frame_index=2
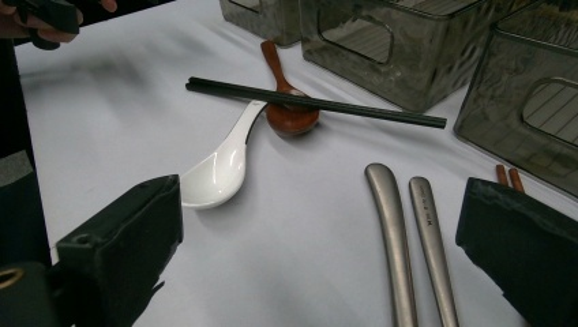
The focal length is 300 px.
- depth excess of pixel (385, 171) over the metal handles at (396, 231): 2.9 cm
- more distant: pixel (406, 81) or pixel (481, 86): pixel (406, 81)
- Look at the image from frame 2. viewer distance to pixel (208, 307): 15.0 cm
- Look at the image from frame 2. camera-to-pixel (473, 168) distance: 19.3 cm
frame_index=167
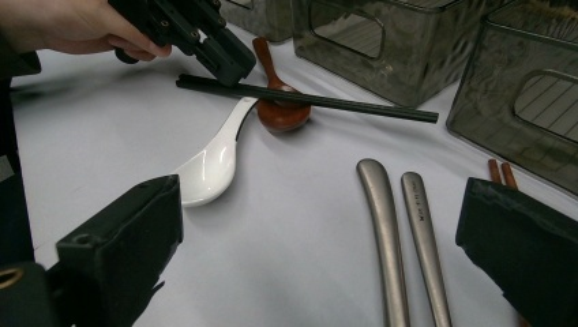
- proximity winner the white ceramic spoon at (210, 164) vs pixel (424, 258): pixel (424, 258)
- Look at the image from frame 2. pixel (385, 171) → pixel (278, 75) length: 14.5 cm
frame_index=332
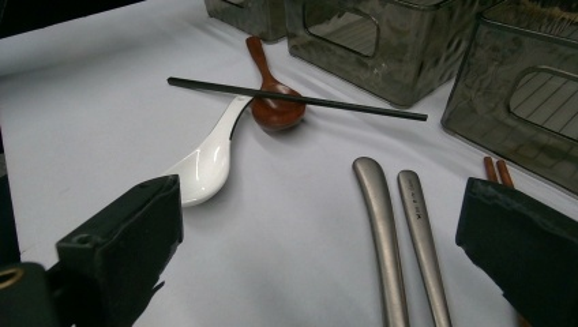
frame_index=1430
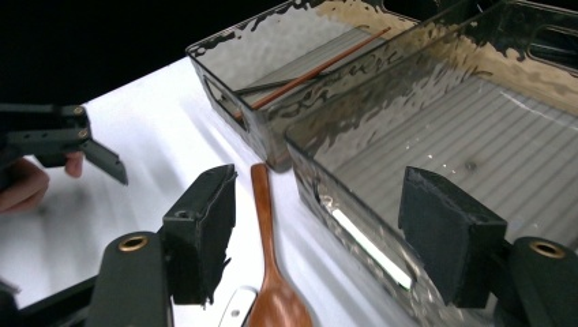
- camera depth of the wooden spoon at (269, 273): 20.7 cm
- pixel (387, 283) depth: 18.6 cm
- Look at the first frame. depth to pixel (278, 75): 28.2 cm
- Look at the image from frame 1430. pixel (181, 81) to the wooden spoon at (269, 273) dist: 31.8 cm
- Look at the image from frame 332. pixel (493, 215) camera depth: 7.4 cm
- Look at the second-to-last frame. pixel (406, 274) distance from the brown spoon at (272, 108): 14.5 cm
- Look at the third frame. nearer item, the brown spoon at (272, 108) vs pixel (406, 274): pixel (406, 274)
